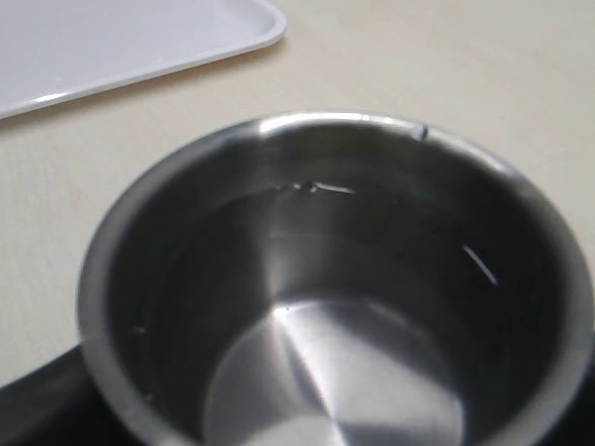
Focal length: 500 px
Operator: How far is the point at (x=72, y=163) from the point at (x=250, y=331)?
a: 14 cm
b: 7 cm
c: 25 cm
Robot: a
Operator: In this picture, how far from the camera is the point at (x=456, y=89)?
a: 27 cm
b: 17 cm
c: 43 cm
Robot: a
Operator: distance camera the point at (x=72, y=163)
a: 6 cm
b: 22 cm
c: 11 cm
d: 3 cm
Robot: b
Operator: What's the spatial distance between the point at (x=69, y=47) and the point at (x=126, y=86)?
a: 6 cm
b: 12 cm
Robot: a
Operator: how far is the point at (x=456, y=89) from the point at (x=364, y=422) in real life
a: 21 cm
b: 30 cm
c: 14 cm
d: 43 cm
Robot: a
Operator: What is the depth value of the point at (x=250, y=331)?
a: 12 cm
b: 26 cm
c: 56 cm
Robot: a
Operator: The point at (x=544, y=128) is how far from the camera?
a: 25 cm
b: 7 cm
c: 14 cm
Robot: a
